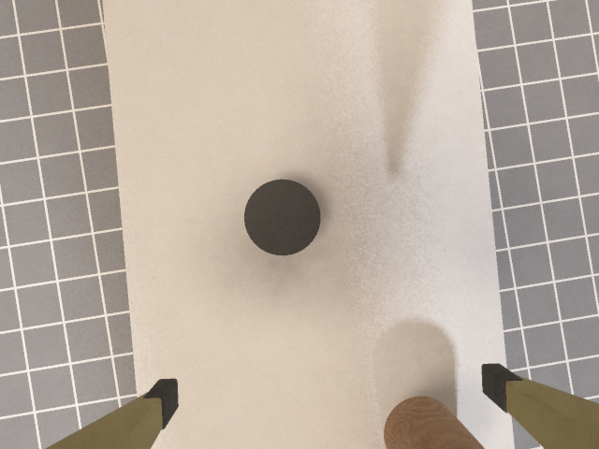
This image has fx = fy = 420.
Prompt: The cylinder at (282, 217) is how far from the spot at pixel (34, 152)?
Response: About 6 inches.

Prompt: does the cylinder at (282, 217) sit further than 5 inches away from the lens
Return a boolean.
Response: True

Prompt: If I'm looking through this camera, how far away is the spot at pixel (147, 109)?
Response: About 9 inches.

